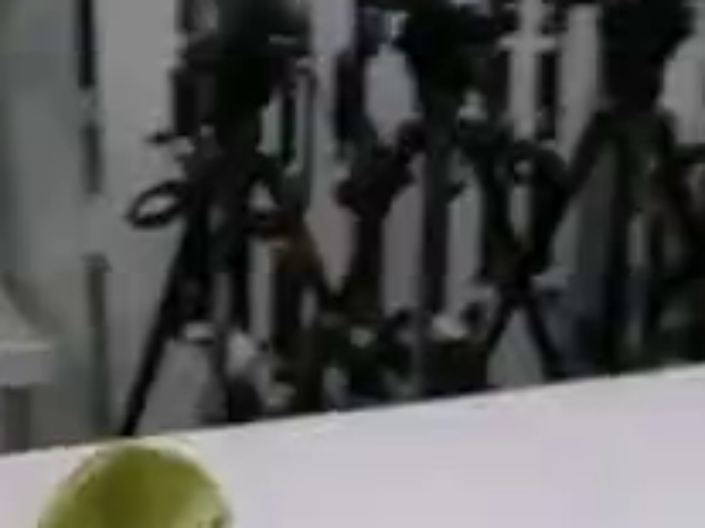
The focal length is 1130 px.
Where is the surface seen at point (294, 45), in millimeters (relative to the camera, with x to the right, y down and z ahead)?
(-63, -213, 1167)

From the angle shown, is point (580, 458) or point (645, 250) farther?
point (645, 250)

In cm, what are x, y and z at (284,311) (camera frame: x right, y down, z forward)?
(-7.2, 4.9, 119.0)

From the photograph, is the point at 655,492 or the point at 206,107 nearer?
the point at 655,492

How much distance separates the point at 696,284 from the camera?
5.026ft

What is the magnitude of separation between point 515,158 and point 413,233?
22.4 centimetres

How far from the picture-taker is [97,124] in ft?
3.116

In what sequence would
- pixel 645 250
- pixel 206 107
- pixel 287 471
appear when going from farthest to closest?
pixel 645 250, pixel 206 107, pixel 287 471

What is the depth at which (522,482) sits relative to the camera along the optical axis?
23.84 inches

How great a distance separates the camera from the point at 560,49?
65.40 inches

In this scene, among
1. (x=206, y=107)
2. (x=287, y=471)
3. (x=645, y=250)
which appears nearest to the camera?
(x=287, y=471)

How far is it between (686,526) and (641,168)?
99.2cm

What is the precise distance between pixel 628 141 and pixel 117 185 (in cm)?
65.8

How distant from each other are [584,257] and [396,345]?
15.88 inches

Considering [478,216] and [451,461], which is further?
[478,216]

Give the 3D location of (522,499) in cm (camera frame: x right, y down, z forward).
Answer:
(8.2, 11.8, 58.5)

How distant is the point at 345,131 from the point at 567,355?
0.544 meters

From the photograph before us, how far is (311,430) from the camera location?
2.197 ft

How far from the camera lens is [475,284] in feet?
5.213

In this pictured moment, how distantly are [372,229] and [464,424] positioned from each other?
0.669 meters

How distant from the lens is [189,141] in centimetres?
135.3

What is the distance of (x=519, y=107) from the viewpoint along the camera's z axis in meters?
1.692

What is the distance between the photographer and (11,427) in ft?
4.494
